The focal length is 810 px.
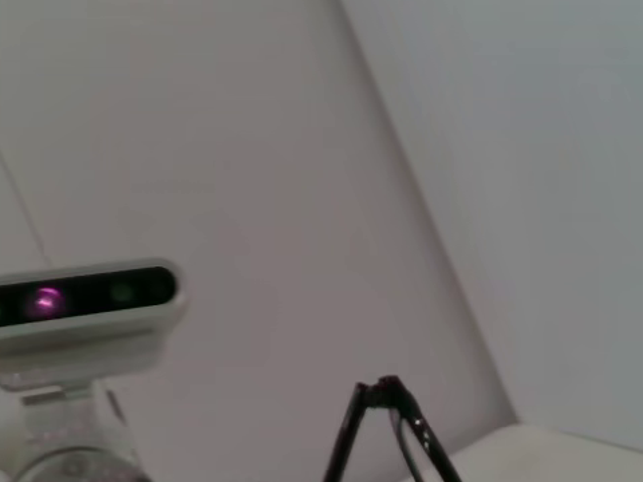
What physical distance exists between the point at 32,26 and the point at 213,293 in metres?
0.285

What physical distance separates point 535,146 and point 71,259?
405mm

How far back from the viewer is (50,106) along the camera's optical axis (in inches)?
28.13

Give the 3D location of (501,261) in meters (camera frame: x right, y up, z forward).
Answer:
(0.159, -0.018, 0.719)

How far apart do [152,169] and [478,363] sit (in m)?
0.375

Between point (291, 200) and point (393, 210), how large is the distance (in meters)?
0.104

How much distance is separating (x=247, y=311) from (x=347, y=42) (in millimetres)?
279

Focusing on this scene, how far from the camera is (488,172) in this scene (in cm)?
69.0

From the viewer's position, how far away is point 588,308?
62.6 cm

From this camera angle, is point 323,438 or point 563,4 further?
point 323,438

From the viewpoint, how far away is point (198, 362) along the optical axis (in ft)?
2.472

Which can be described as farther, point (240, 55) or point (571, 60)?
point (240, 55)

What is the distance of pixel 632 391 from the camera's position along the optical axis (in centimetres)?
61.4

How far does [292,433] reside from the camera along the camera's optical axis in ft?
2.555

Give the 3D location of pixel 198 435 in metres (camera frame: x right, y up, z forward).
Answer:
(-0.114, -0.181, 0.755)

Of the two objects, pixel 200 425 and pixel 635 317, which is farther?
pixel 200 425

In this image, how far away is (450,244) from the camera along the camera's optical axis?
2.615 ft

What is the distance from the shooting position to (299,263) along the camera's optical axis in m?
0.779

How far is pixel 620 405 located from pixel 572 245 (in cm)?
12.9

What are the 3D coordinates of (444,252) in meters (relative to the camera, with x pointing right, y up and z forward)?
(0.123, -0.011, 0.816)

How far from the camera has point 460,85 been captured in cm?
68.4
